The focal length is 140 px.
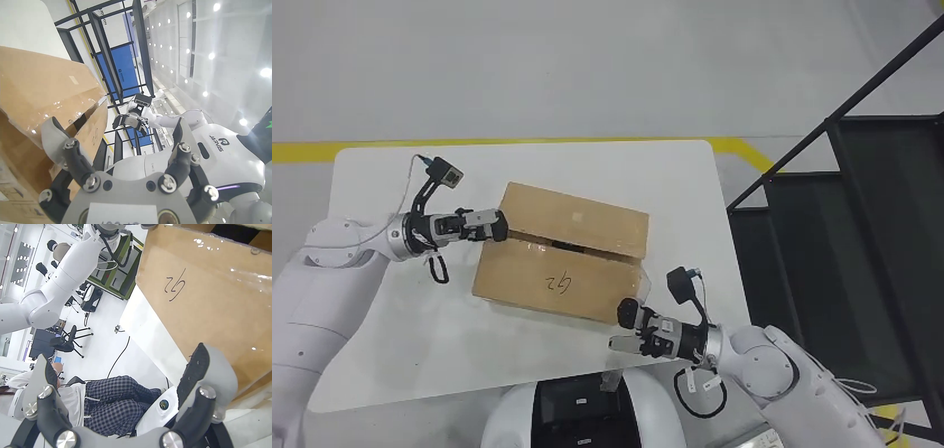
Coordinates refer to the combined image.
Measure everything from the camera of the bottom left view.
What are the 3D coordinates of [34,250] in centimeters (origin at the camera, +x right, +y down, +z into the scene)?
(-387.4, -326.6, 505.5)

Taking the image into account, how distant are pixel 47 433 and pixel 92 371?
249.6cm

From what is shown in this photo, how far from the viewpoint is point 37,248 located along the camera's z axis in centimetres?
509.0

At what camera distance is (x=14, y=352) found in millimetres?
4751

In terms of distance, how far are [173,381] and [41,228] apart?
23.622 feet

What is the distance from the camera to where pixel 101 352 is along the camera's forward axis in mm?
2356

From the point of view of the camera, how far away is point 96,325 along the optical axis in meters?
2.980

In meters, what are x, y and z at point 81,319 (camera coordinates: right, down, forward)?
(-1.550, -0.460, 3.880)

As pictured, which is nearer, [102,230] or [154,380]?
[102,230]

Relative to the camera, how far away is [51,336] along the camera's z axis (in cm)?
432.7

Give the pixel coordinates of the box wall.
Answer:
(221, 292)

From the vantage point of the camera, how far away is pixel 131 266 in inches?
76.20

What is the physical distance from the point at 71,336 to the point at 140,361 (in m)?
2.013

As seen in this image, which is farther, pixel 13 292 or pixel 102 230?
pixel 13 292

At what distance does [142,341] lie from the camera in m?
0.520

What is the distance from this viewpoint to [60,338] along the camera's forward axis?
304.2 centimetres

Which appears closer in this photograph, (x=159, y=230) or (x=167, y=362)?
(x=159, y=230)

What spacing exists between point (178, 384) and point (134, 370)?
1173 mm
